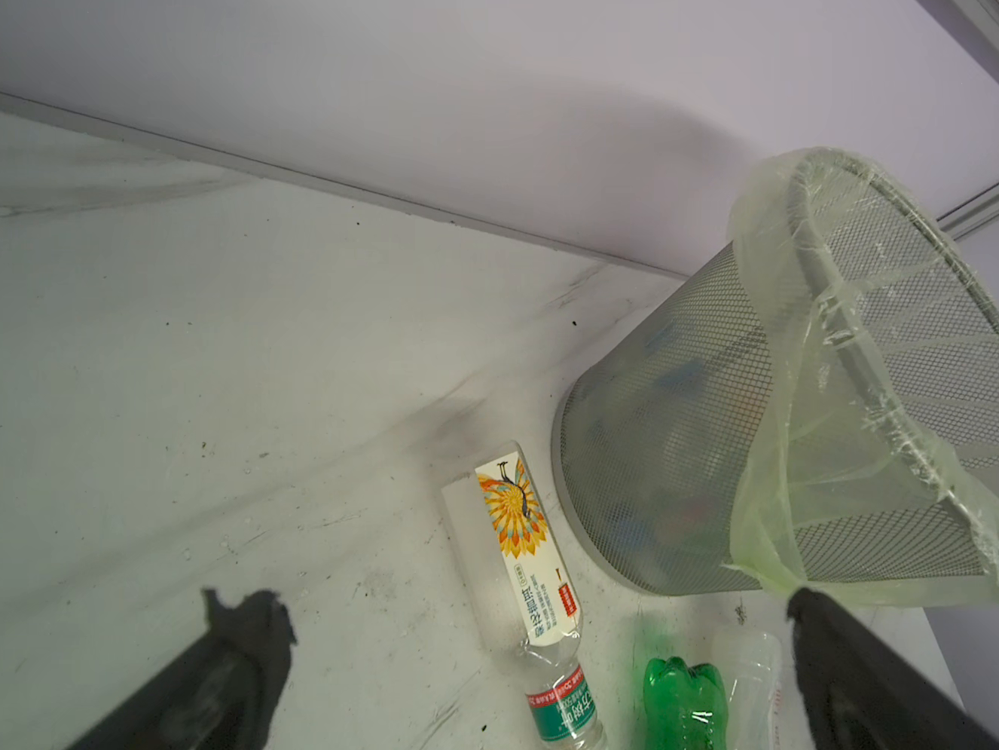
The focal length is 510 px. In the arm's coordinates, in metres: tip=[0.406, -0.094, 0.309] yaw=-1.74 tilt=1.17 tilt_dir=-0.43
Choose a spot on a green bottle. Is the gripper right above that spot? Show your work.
Green bottle: pixel (685, 702)
Going straight down, the gripper lands at: (296, 693)
Error right in the image ≈ 0.258 m
Error up in the image ≈ -0.004 m
Image right, in the arm's axes = (cos(yaw), sin(yaw)) = (cos(-1.74), sin(-1.74)) = (-0.168, -0.986)
Image up, in the arm's axes = (-sin(yaw), cos(yaw)) = (0.986, -0.168)
Move = error right × image right + error up × image up = 0.258 × (-0.168, -0.986) + (-0.004) × (0.986, -0.168) = (-0.047, -0.254) m
New position = tip + move = (0.406, -0.094) + (-0.047, -0.254) = (0.359, -0.348) m
Length of the move = √((-0.047)² + (-0.254)²) = 0.258 m
Lined up (within 0.02 m)? 0.258 ≥ 0.02, so no
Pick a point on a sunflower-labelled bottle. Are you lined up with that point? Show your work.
Sunflower-labelled bottle: pixel (524, 601)
Going straight down, the gripper lands at: (296, 693)
Error right in the image ≈ 0.116 m
Error up in the image ≈ 0.045 m
Image right, in the arm's axes = (cos(yaw), sin(yaw)) = (cos(-1.74), sin(-1.74)) = (-0.168, -0.986)
Image up, in the arm's axes = (-sin(yaw), cos(yaw)) = (0.986, -0.168)
Move = error right × image right + error up × image up = 0.116 × (-0.168, -0.986) + 0.045 × (0.986, -0.168) = (0.025, -0.122) m
New position = tip + move = (0.406, -0.094) + (0.025, -0.122) = (0.431, -0.216) m
Length of the move = √(0.025² + (-0.122)²) = 0.125 m
Lined up (within 0.02 m)? 0.125 ≥ 0.02, so no
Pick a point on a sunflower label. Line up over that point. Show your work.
Sunflower label: pixel (505, 479)
Going straight down, the gripper lands at: (296, 693)
Error right in the image ≈ 0.093 m
Error up in the image ≈ 0.113 m
Image right, in the arm's axes = (cos(yaw), sin(yaw)) = (cos(-1.74), sin(-1.74)) = (-0.168, -0.986)
Image up, in the arm's axes = (-sin(yaw), cos(yaw)) = (0.986, -0.168)
Move = error right × image right + error up × image up = 0.093 × (-0.168, -0.986) + 0.113 × (0.986, -0.168) = (0.096, -0.111) m
New position = tip + move = (0.406, -0.094) + (0.096, -0.111) = (0.502, -0.205) m
Length of the move = √(0.096² + (-0.111)²) = 0.147 m
Already lined up (within 0.02 m)? 0.147 ≥ 0.02, so no
